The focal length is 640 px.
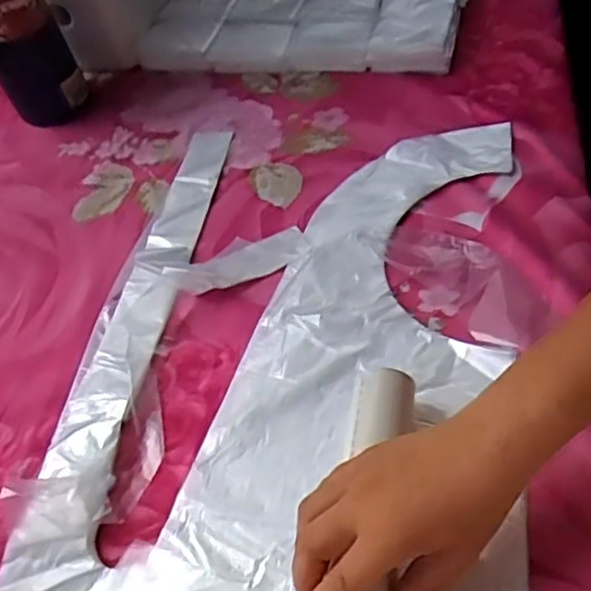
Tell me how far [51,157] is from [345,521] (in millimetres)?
514

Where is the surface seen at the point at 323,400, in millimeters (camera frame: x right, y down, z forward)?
(21, 73, 438)

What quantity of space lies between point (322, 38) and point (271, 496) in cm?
48.5

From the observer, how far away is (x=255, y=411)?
442mm

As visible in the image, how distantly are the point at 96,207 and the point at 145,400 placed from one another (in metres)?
0.226

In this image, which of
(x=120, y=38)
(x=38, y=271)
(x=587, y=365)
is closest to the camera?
(x=587, y=365)

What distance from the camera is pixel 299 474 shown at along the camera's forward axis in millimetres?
404

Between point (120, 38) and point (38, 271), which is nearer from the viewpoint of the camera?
point (38, 271)

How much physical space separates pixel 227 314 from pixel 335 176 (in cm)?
16.8

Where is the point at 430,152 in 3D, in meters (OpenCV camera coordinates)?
(0.124, -0.129, 0.569)

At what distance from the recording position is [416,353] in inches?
17.54

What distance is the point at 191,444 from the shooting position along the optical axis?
441 mm

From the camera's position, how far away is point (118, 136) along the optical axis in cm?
68.0

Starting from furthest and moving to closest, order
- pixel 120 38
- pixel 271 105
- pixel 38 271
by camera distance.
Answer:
pixel 120 38, pixel 271 105, pixel 38 271

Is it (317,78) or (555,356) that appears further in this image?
(317,78)

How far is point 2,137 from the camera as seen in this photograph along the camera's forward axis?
70.4cm

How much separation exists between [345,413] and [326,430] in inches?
0.66

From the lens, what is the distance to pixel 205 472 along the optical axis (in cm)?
42.0

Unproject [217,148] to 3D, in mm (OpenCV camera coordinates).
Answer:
(-72, -141, 639)

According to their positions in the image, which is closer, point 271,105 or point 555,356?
point 555,356

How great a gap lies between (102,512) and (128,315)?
0.159 metres

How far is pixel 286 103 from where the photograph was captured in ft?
2.187

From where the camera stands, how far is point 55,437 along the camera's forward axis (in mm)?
456
